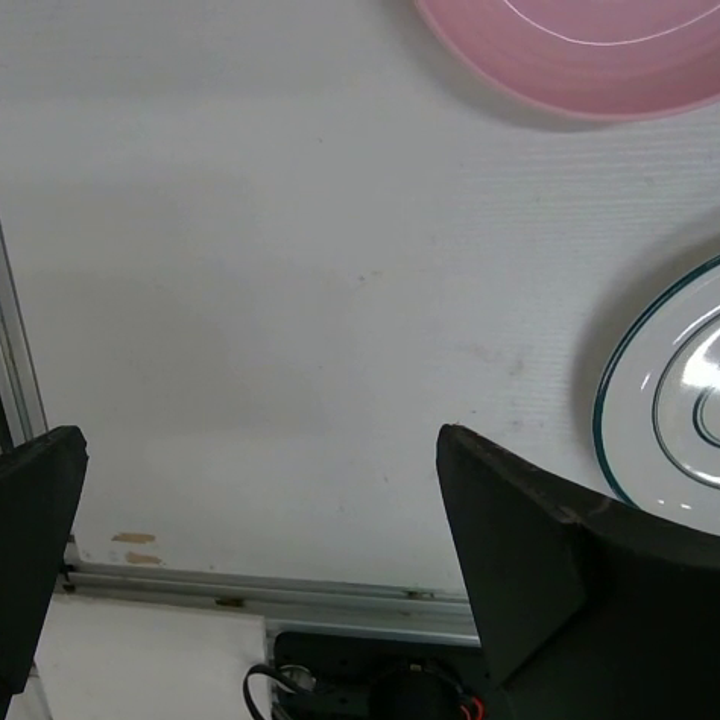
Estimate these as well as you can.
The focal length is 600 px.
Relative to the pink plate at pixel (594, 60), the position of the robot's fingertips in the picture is lower.
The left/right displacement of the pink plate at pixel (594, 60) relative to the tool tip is 13.9 centimetres to the right.
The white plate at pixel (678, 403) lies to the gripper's right.
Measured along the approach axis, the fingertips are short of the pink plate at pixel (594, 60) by 17.5 centimetres.
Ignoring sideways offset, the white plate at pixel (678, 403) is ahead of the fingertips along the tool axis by 9.9 centimetres.
